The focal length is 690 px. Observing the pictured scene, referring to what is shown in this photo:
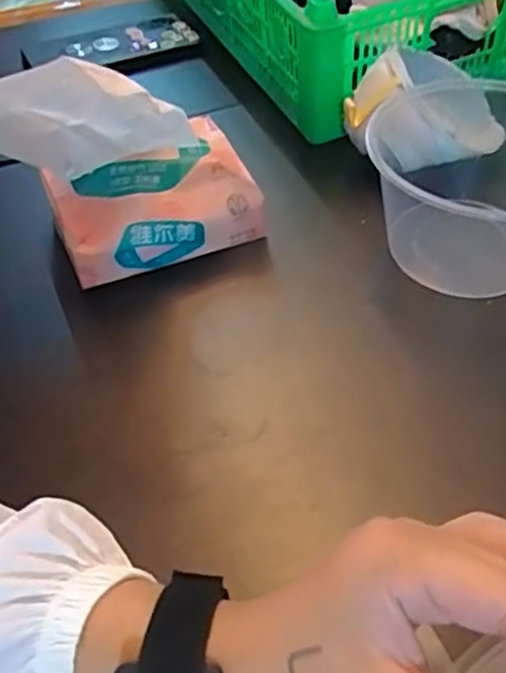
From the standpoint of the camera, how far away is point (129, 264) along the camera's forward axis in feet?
1.472

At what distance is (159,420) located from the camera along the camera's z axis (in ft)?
1.274

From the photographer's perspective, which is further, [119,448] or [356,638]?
[119,448]

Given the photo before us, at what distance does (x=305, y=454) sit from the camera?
0.368m

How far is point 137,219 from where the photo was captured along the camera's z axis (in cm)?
43.6

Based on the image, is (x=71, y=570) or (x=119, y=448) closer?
(x=71, y=570)

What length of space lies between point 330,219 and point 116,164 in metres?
0.165

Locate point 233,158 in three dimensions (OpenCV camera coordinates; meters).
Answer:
(-0.013, -0.121, 0.465)

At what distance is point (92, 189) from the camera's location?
44.1cm

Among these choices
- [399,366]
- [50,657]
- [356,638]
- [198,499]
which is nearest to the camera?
[356,638]

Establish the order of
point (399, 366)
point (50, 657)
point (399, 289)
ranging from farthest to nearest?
point (399, 289) → point (399, 366) → point (50, 657)

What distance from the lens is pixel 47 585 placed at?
0.257 metres

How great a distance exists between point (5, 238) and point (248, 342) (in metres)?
0.204

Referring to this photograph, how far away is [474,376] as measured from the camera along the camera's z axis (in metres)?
0.407

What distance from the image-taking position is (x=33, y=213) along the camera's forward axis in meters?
0.509

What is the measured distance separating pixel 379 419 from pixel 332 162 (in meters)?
0.264

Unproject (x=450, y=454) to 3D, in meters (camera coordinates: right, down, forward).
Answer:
(0.107, 0.064, 0.371)

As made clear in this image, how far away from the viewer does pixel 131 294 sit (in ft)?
1.515

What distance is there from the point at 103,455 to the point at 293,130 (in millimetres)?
332

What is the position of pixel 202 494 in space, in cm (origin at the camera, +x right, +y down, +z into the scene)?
(-2.6, 8.1, 35.8)

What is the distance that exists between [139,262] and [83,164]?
2.82 inches

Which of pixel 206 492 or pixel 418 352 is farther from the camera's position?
pixel 418 352

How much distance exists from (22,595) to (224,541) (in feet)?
0.370
